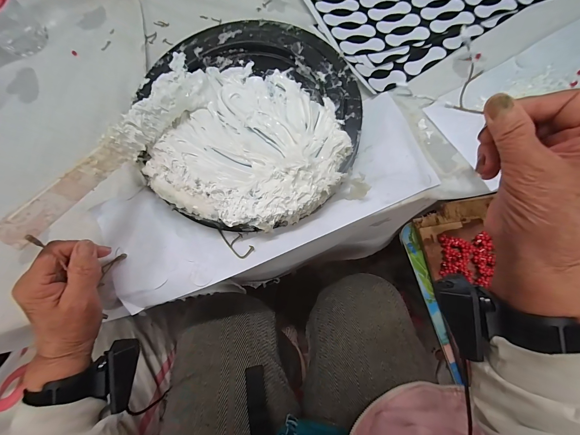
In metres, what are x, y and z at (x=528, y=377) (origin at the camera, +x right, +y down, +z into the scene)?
(0.170, 0.114, 0.184)

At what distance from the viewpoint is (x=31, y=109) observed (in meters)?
0.364

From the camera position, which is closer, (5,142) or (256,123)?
(256,123)

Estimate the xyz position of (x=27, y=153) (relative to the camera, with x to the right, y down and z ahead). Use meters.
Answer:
(-0.369, -0.090, 0.362)

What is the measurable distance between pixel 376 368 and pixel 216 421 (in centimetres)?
23.0

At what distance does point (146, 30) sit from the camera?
40.5 cm

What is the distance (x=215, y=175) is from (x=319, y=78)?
0.177 meters

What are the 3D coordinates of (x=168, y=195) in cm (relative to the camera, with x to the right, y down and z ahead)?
(-13.3, -2.4, 28.1)

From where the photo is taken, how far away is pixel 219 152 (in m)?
0.311

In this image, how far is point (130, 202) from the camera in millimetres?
317

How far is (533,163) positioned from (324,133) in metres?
0.185

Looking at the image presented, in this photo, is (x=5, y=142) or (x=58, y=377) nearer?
(x=58, y=377)

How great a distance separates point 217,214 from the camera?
0.277 m

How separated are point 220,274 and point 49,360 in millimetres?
168

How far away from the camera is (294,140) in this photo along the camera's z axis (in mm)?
307

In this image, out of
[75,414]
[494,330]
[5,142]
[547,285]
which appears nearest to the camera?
[547,285]

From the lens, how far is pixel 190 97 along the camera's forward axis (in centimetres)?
31.2

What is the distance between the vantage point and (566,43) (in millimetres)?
392

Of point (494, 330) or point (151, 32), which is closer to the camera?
point (494, 330)

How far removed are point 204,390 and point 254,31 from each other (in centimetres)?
50.2

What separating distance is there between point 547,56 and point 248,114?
45.2 cm

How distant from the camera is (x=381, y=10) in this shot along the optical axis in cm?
41.0

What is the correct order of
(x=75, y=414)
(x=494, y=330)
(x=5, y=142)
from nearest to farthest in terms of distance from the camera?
(x=494, y=330) → (x=75, y=414) → (x=5, y=142)
